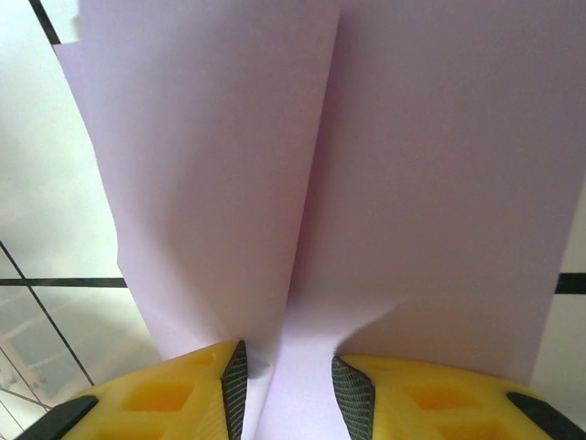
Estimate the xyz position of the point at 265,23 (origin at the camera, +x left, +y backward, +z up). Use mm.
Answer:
(4, -57, 32)

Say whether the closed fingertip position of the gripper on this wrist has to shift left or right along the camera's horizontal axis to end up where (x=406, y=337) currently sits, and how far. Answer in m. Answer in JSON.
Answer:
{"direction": "right", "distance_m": 0.021}

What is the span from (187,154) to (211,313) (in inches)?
1.79

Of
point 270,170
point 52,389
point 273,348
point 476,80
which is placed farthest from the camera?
point 52,389

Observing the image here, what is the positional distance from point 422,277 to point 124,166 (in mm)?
73

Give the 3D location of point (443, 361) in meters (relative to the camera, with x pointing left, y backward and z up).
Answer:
(-0.030, -0.073, -0.028)

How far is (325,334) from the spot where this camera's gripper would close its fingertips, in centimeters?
1.4

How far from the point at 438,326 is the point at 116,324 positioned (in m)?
0.114

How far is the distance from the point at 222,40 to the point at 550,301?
0.226 feet

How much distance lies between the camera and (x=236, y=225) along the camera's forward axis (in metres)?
0.080

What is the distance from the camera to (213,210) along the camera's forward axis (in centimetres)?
8.1

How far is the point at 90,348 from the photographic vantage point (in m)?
0.157

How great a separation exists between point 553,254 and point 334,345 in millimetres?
49

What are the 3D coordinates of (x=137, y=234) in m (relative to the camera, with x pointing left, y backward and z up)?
(0.042, -0.099, -0.003)

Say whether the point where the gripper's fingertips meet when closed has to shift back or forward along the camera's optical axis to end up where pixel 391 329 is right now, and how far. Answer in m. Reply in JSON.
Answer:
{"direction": "back", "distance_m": 0.018}

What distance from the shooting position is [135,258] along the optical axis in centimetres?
10.5

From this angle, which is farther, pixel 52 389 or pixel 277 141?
pixel 52 389

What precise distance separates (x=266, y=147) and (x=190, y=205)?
0.027 m

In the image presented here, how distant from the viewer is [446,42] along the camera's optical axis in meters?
0.047

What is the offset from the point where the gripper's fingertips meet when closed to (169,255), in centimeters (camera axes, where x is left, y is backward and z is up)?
(3.5, -0.3, 2.6)

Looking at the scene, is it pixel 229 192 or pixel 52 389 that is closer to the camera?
pixel 229 192

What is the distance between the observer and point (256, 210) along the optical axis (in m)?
0.076

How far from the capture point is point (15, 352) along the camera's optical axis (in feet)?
0.704

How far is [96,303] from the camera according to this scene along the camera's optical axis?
0.132 m

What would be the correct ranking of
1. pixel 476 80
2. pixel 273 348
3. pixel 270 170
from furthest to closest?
pixel 273 348 → pixel 270 170 → pixel 476 80

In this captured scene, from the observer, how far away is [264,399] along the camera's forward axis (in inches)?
4.27

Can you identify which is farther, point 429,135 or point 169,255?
point 169,255
